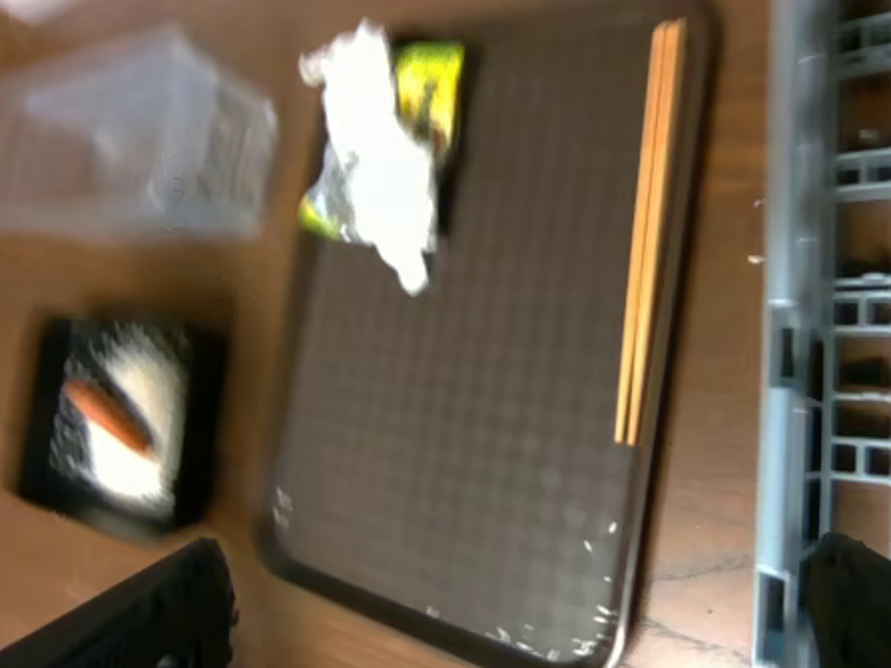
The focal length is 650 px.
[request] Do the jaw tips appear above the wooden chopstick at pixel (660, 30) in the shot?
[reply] no
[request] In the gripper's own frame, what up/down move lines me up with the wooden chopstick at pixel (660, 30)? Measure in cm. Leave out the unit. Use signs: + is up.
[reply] 8.8
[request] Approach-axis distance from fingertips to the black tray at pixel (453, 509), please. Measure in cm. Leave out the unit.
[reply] 26.1
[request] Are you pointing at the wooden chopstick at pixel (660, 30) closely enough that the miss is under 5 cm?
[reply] no
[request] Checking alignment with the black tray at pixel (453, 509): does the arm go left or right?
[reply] left
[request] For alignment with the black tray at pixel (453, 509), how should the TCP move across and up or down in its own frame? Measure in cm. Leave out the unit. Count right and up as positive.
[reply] [-3.5, -18.7]
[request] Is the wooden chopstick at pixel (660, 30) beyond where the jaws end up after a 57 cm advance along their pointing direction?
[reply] no
